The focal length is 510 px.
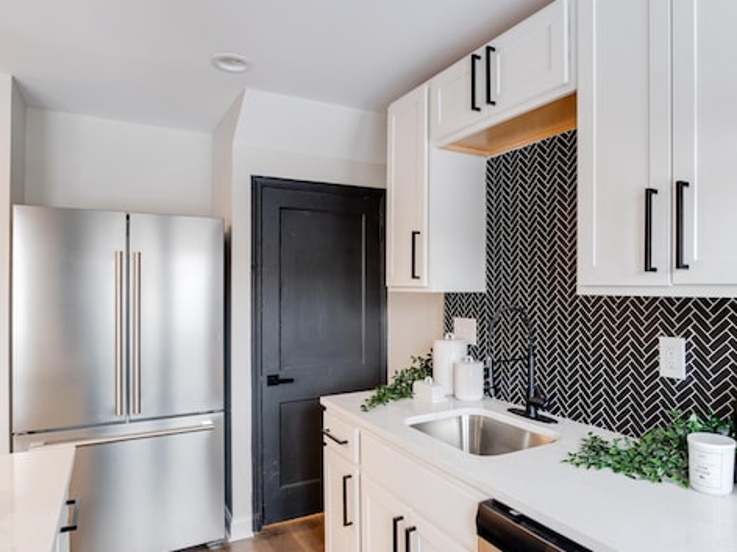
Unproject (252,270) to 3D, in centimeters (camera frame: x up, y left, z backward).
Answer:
(3, 68, -314)

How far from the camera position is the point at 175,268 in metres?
2.88

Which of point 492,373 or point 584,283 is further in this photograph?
point 492,373

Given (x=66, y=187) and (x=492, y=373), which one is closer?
(x=492, y=373)

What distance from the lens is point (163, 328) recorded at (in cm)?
283

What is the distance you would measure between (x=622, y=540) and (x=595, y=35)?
1.36 meters

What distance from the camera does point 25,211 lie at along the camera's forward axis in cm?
262

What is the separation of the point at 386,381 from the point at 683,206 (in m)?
2.54

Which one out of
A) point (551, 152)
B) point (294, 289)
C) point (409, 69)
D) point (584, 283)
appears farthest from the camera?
point (294, 289)

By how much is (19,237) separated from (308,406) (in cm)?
175

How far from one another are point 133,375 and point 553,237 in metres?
2.20

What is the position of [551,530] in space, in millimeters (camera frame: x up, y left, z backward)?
(-597, -430, -1151)

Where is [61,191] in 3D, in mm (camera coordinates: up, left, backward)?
(516, 1867, -3336)

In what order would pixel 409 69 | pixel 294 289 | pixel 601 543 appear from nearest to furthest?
1. pixel 601 543
2. pixel 409 69
3. pixel 294 289

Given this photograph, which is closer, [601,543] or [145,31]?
[601,543]

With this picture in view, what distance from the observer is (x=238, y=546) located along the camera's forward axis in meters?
2.92

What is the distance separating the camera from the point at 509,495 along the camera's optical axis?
4.15ft

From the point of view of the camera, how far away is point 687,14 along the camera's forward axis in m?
1.24

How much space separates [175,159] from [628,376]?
3.13 metres

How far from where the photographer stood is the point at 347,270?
337 centimetres

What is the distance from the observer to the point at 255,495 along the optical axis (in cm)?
308

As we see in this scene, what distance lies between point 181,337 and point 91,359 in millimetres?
430

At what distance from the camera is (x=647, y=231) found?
1.32 m
